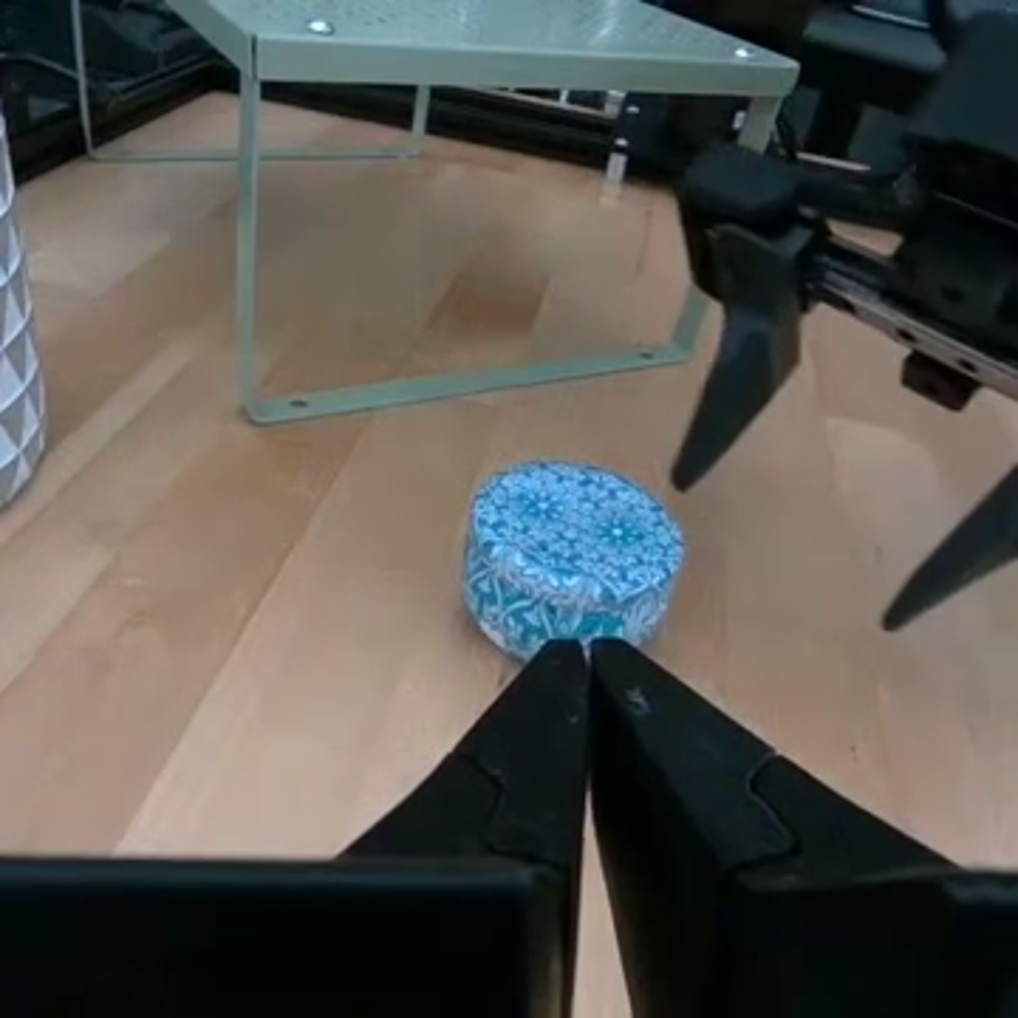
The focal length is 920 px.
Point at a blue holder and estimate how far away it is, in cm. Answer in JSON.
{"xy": [578, 550], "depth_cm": 25.4}
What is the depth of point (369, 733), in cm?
24.0
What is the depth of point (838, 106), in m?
0.973
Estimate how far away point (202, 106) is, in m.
0.659
